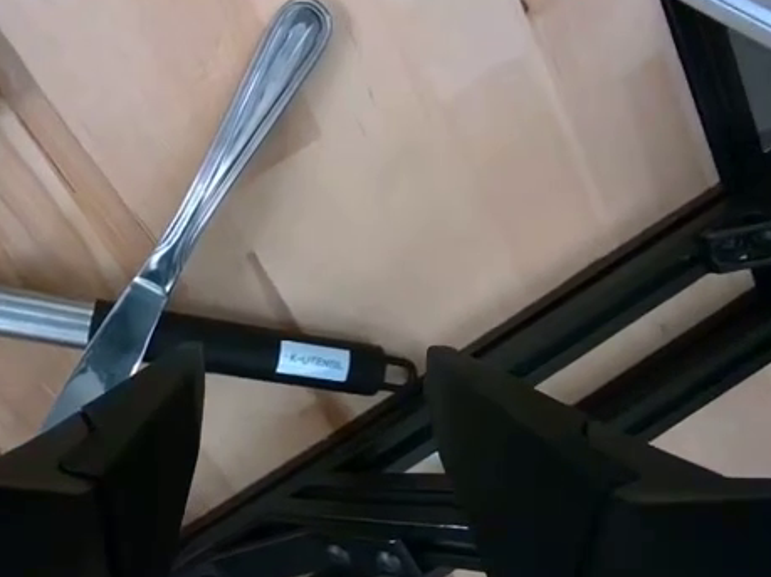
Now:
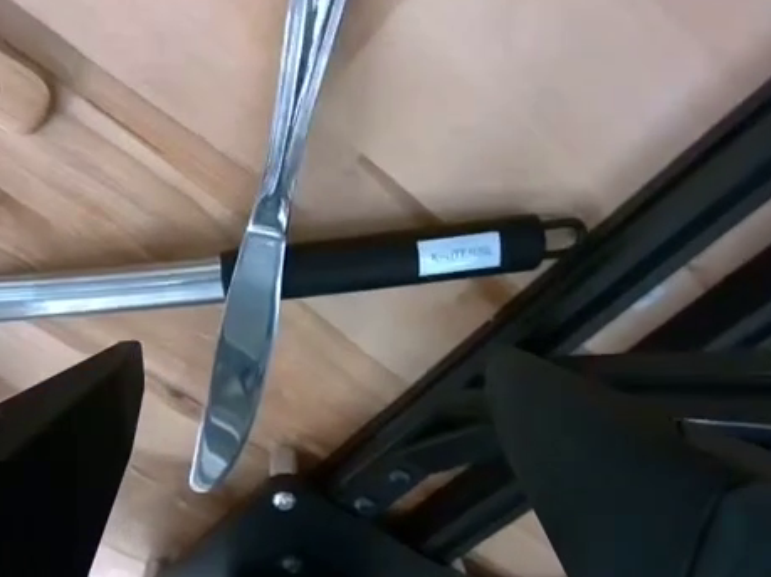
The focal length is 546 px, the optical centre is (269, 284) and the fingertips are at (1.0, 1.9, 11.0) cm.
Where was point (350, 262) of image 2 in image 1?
[216, 341]
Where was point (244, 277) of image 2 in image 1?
[115, 325]
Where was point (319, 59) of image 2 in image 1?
[239, 161]
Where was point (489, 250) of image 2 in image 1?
[339, 365]
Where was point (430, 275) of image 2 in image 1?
[284, 375]
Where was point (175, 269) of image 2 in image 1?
[44, 302]
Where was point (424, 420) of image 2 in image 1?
[244, 526]
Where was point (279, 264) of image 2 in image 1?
[153, 324]
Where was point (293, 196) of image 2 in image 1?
[182, 268]
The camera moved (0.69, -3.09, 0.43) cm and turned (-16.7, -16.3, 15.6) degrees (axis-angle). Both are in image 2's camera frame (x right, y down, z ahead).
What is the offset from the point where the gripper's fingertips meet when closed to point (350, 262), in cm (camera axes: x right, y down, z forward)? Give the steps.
Same point in image 1: (216, 341)
Lens distortion: small
Without the rotation = (216, 341) rotated by (16.7, 16.3, -15.6) degrees = (368, 172)
Shift in y = 172 - 262 = -90 px
Pixels from centre = 172 - 284 = -112 px
Depth = (focal length * move down - pixels from centre * move ahead) / shift = (546 * (-3.09) - (-112) * 0.43) / (-90) = (-1687.14 - (-48.16)) / (-90) = -1638.98 / (-90) = 18.2 cm
Right of the camera = (x - centre x) * depth / focal length = (350 - 269) * 18.2 / 546 = 2.7 cm
Down from the camera = (y - centre y) * depth / focal length = (262 - 284) * 18.2 / 546 = -0.7 cm
From the fingertips = (right, down, depth) - fingertips = (2.7, -0.7, 18.2) - (1.0, 1.9, 11.0) = (1.7, -2.6, 7.2) cm
Between the fingers? no
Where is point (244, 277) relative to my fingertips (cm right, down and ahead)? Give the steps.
Same point in image 1: (115, 325)
Lens distortion: small
Without the rotation = (115, 325) rotated by (16.7, 16.3, -15.6) degrees = (267, 185)
Shift in y = 185 - 277 = -92 px
Pixels from centre = 185 - 284 = -99 px
Depth = (focal length * move down - pixels from centre * move ahead) / shift = (546 * (-3.09) - (-99) * 0.43) / (-92) = (-1687.14 - (-42.57)) / (-92) = -1644.57 / (-92) = 17.9 cm
Right of the camera = (x - centre x) * depth / focal length = (244 - 269) * 17.9 / 546 = -0.8 cm
Down from the camera = (y - centre y) * depth / focal length = (277 - 284) * 17.9 / 546 = -0.2 cm
From the fingertips = (right, down, depth) - fingertips = (-0.8, -0.2, 17.9) - (1.0, 1.9, 11.0) = (-1.8, -2.1, 6.9) cm
Between the fingers? no
